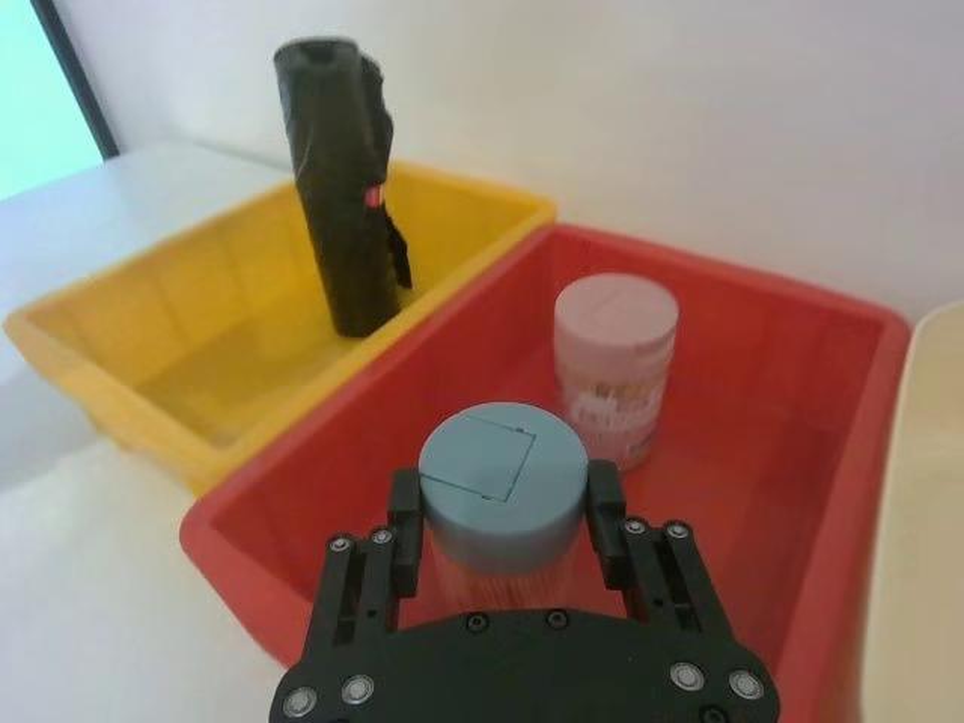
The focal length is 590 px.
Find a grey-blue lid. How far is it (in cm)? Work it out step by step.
Pixel: (503, 466)
Endpoints: (503, 402), (503, 574)
Span in pixels = 574 − 402 = 172 px
Physical span ≈ 4.9 cm
Depth = focal length × physical span ÷ span in pixels = 590 × 4.9 ÷ 172 = 16.8 cm
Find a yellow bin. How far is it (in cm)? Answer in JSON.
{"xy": [196, 347], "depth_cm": 36.6}
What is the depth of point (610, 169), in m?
0.389
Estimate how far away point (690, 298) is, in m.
0.290
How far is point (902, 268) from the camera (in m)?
0.322
